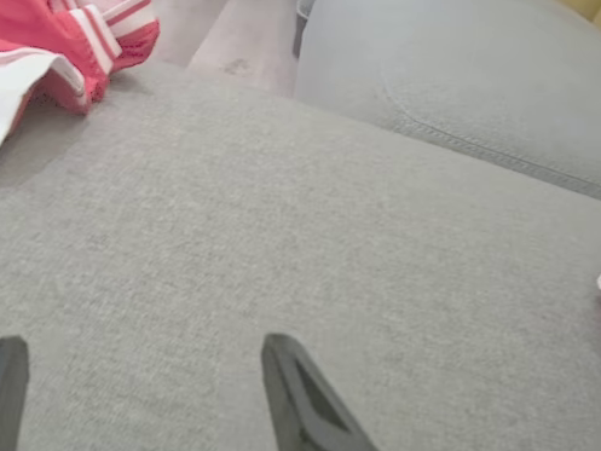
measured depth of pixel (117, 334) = 7.5 in
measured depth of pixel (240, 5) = 82.9 in
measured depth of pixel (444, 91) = 26.7 in
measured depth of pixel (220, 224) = 10.2 in
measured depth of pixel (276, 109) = 16.0 in
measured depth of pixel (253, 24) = 77.3 in
